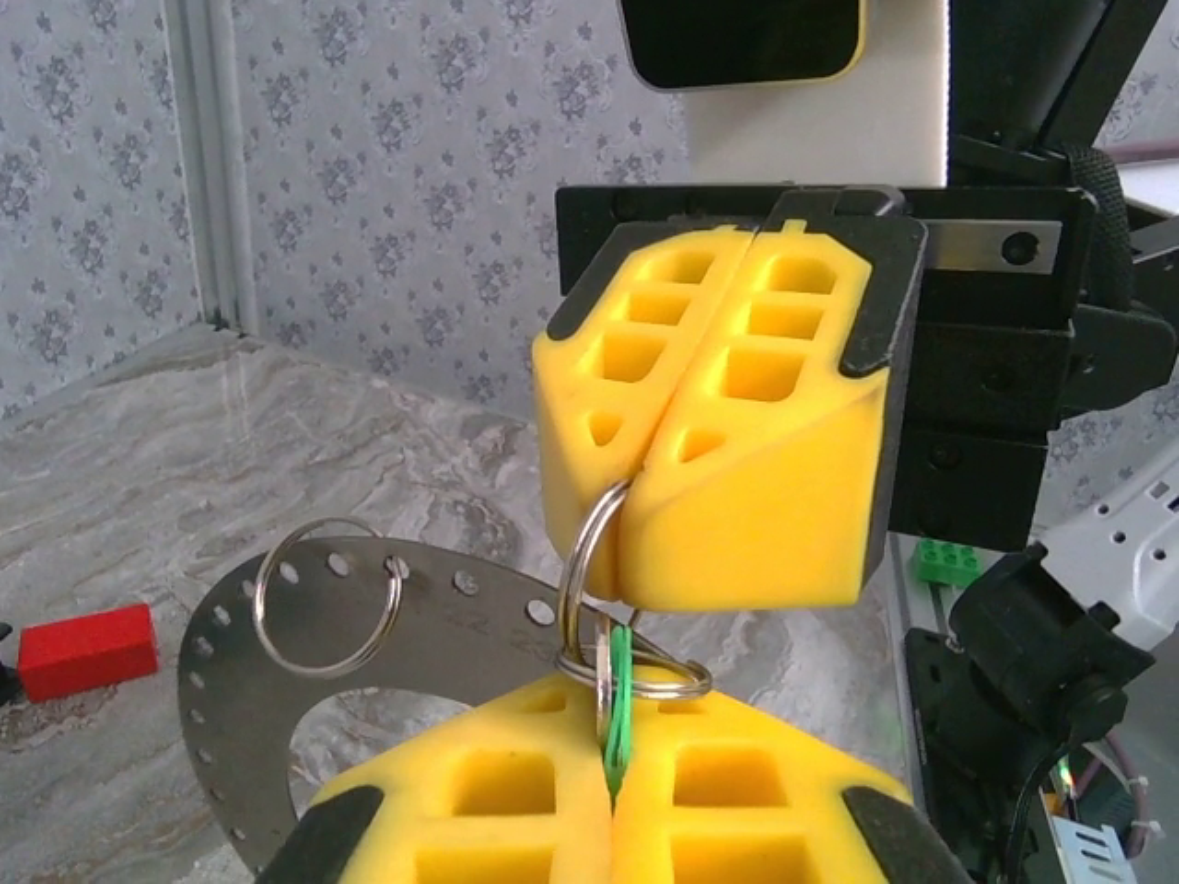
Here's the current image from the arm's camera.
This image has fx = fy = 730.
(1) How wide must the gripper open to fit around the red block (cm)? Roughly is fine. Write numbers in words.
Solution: four centimetres
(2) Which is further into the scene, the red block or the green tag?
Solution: the red block
